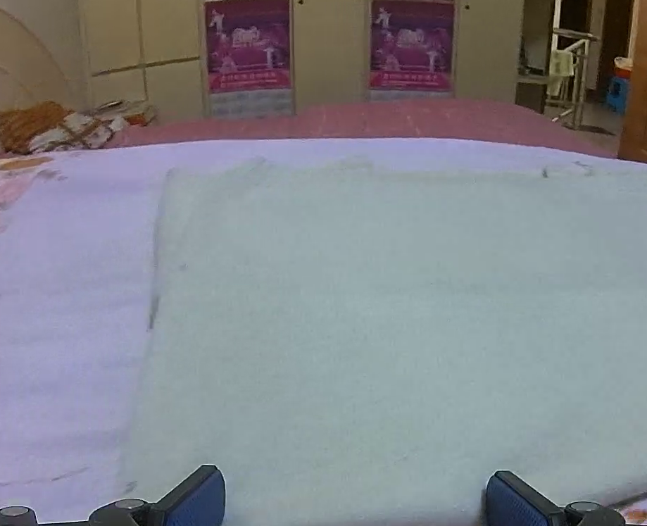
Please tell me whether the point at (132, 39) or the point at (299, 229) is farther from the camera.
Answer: The point at (132, 39)
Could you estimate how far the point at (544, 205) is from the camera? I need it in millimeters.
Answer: 301 mm
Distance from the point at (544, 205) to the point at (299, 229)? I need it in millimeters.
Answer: 155 mm
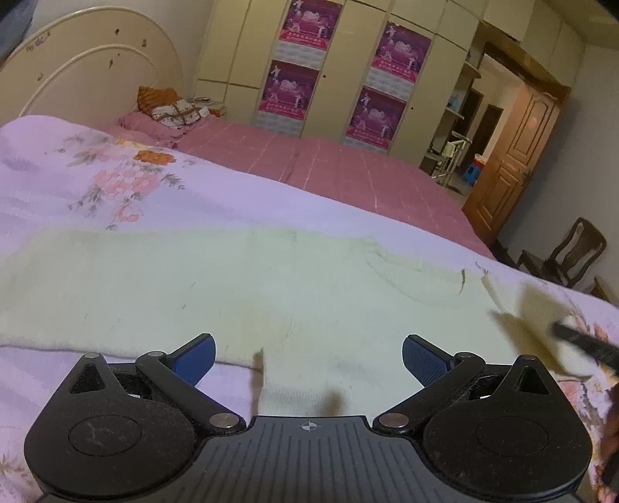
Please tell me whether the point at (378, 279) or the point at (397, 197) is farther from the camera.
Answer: The point at (397, 197)
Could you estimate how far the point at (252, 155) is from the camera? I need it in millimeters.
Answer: 1311 mm
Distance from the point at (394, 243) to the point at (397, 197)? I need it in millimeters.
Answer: 1053 mm
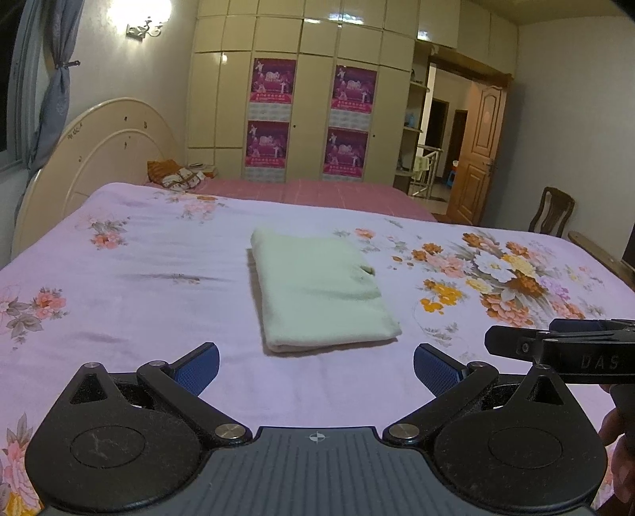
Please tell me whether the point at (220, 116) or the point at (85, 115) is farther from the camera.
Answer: The point at (220, 116)
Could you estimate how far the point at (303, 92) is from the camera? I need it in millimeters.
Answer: 2396 mm
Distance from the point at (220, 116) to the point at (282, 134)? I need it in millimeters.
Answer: 629 mm
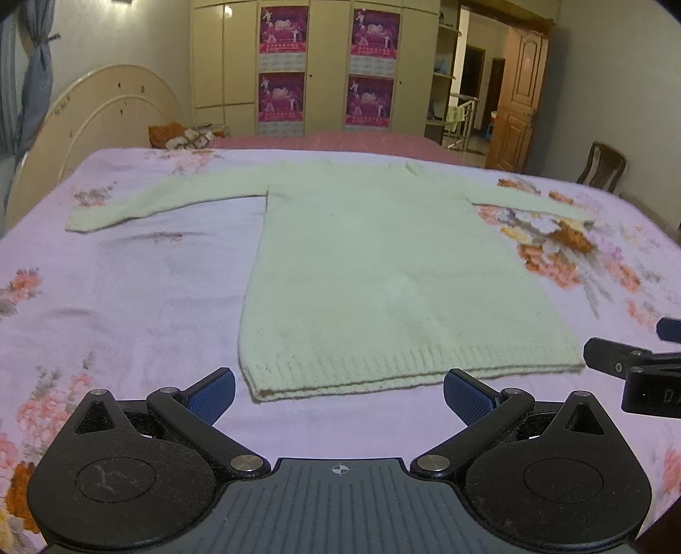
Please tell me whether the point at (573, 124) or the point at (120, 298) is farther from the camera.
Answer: The point at (573, 124)
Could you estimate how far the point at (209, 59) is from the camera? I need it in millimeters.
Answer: 1982 mm
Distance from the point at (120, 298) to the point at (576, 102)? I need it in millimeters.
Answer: 3509 mm
